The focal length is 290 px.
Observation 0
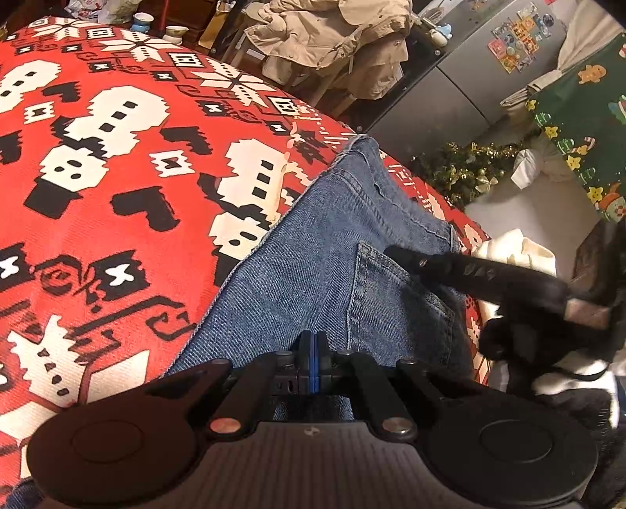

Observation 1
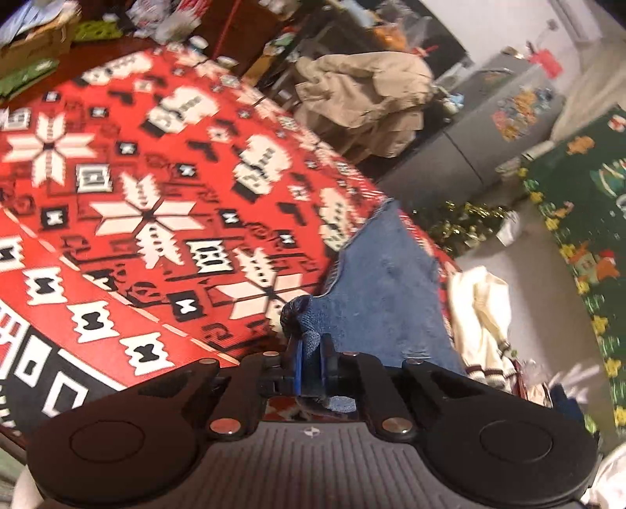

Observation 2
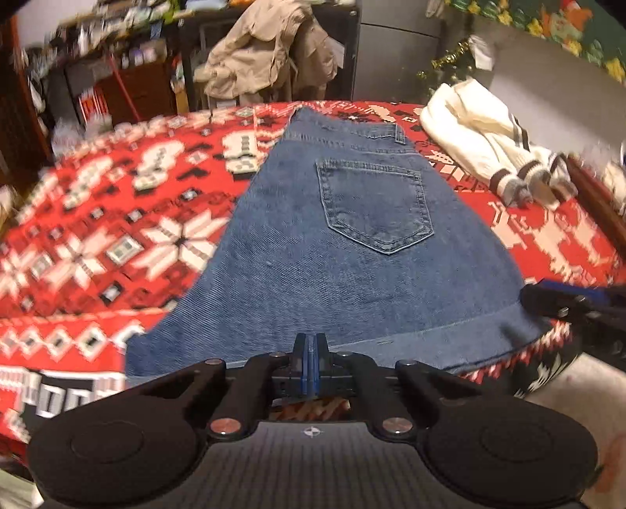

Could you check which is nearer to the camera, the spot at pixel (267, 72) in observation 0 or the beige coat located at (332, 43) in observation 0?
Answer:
the beige coat located at (332, 43) in observation 0
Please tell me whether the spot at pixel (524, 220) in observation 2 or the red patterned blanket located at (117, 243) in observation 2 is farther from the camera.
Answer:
the spot at pixel (524, 220) in observation 2
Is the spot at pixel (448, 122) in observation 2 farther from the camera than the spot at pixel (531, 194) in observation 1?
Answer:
no
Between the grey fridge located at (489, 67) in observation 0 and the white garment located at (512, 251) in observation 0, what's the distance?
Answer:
133.1 cm
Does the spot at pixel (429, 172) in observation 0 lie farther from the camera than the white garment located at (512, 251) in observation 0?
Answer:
yes
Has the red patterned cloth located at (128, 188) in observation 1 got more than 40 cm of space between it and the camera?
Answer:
no
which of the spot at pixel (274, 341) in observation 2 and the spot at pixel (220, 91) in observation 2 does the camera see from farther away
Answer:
the spot at pixel (220, 91) in observation 2
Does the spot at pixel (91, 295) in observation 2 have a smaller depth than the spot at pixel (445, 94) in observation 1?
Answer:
yes
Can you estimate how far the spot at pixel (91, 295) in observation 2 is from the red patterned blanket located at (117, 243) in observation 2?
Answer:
6.7 cm
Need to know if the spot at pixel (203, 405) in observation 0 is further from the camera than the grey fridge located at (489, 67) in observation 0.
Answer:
no
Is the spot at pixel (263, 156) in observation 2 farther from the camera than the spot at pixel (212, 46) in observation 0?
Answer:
no
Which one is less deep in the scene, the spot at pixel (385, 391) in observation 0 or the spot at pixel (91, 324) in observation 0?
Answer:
the spot at pixel (385, 391) in observation 0
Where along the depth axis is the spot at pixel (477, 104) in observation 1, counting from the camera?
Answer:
126.2 cm
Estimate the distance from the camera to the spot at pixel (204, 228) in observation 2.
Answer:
27.2 cm
